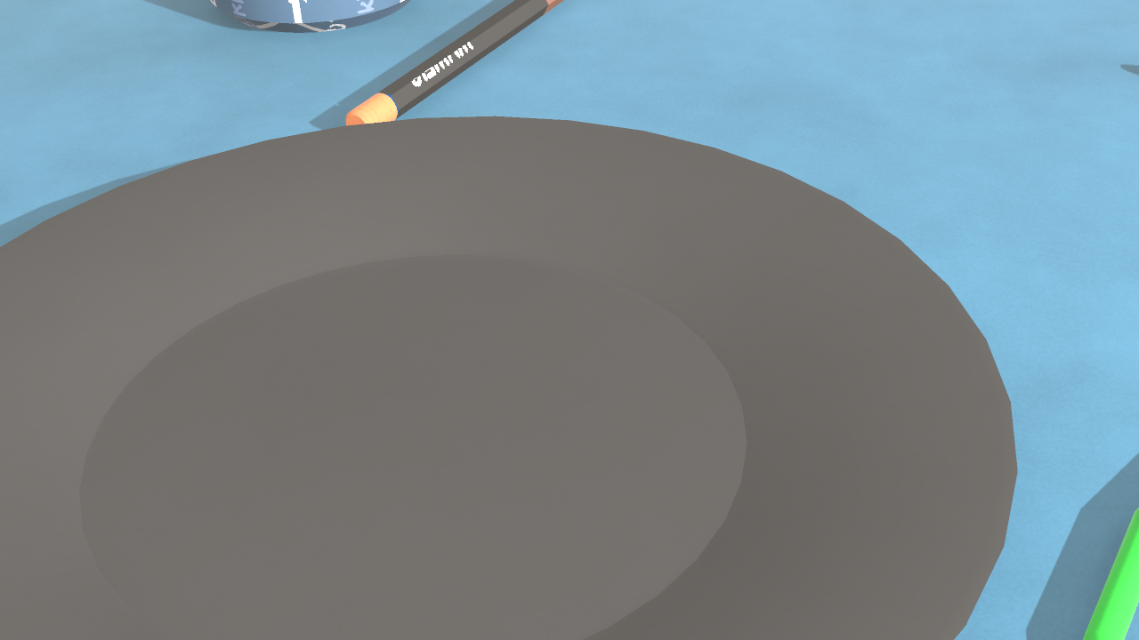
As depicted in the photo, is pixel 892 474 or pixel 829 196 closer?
pixel 892 474

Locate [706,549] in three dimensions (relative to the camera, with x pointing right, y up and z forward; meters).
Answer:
(0.026, -0.043, 0.263)

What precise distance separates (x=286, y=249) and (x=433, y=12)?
0.548 feet

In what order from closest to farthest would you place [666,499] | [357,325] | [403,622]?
[403,622], [666,499], [357,325]

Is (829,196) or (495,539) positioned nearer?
(495,539)

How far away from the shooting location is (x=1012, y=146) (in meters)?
0.396

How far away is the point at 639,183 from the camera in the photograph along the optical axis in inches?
14.17

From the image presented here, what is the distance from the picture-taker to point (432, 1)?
0.499 m

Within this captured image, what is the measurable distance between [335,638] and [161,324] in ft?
0.363

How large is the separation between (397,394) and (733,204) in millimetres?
99

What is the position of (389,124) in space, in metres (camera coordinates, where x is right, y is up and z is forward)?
(-0.049, 0.053, 0.384)

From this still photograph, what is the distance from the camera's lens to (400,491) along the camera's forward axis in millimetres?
280

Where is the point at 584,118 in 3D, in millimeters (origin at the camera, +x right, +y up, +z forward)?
(4, 60, 420)

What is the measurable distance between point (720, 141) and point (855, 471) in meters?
0.157

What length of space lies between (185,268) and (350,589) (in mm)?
116

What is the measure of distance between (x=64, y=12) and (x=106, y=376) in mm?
239

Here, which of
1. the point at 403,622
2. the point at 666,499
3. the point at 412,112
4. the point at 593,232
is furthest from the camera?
the point at 412,112

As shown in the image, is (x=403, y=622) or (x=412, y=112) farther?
(x=412, y=112)

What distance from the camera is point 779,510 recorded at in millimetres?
267

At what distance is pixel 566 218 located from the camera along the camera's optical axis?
0.355 m

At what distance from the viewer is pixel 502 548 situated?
266 millimetres

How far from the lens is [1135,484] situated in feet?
0.918

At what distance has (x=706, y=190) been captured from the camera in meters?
0.354
